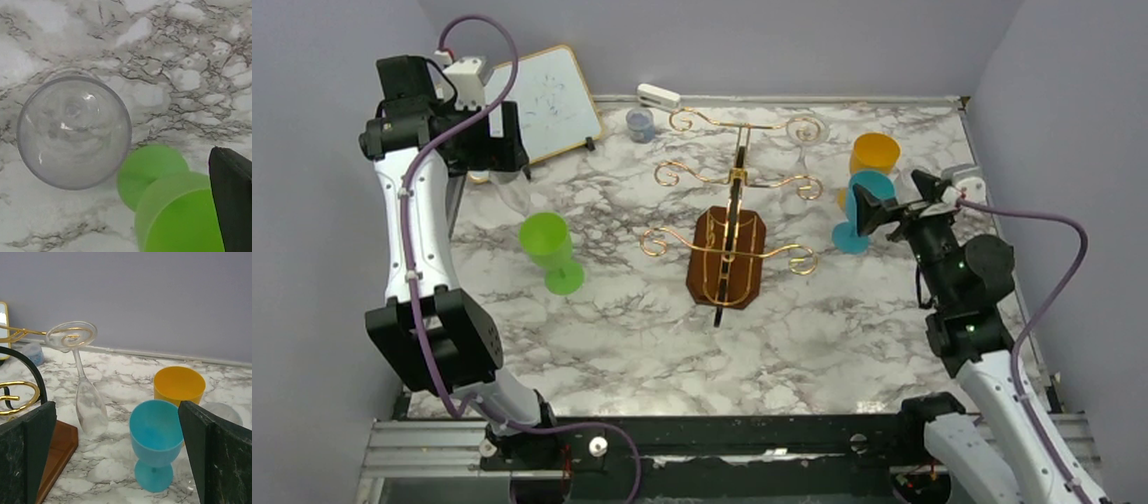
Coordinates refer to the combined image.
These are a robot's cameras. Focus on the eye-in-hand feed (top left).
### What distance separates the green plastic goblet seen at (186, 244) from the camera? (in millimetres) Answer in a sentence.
The range from the camera to the green plastic goblet seen at (186, 244) is 246 millimetres.

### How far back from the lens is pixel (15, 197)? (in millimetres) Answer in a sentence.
Pixel (15, 197) has a depth from the camera of 393 millimetres.

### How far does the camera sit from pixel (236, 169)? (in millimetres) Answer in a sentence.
From where the picture was taken, pixel (236, 169) is about 121 millimetres away.

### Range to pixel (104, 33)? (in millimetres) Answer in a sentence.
The z-distance from the camera to pixel (104, 33) is 383 millimetres.

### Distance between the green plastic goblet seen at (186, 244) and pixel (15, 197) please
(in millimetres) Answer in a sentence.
The real-world distance between the green plastic goblet seen at (186, 244) and pixel (15, 197) is approximately 207 millimetres.

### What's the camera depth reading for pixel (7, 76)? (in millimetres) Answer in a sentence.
The distance between the lens and pixel (7, 76) is 377 millimetres.

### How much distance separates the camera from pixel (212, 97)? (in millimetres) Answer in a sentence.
Seen from the camera, pixel (212, 97) lies at a depth of 406 millimetres.

